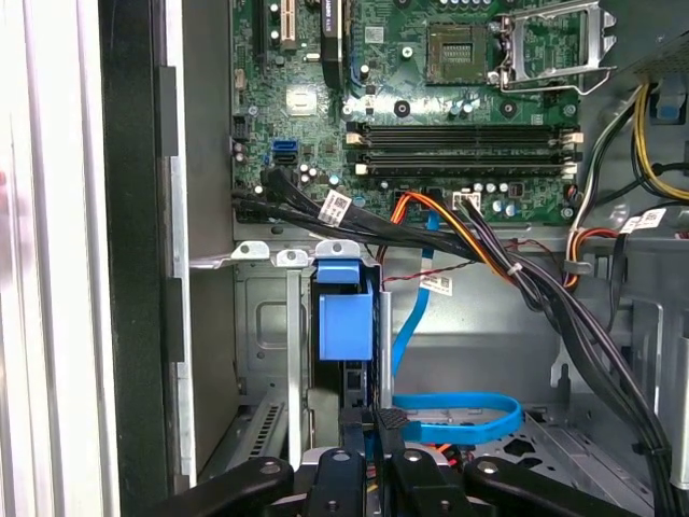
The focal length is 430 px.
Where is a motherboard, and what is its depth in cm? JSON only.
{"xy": [377, 99], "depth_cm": 30.2}
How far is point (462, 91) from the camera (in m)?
0.300
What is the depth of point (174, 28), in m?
0.153
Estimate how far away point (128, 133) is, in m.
0.149
